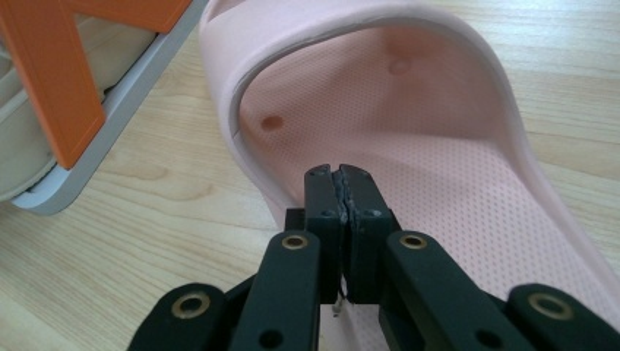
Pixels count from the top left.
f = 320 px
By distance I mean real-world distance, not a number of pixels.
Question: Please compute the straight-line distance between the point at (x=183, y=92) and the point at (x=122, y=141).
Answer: Roughly 50 millimeters in a straight line.

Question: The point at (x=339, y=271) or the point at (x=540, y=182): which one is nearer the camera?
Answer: That's the point at (x=339, y=271).

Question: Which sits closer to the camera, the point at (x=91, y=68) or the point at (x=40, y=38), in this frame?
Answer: Should be the point at (x=40, y=38).

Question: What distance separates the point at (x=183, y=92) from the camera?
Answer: The point at (x=183, y=92) sits about 207 millimeters away.

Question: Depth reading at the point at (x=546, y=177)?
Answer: Roughly 116 millimeters from the viewpoint.

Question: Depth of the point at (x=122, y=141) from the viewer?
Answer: It's about 203 millimeters away.

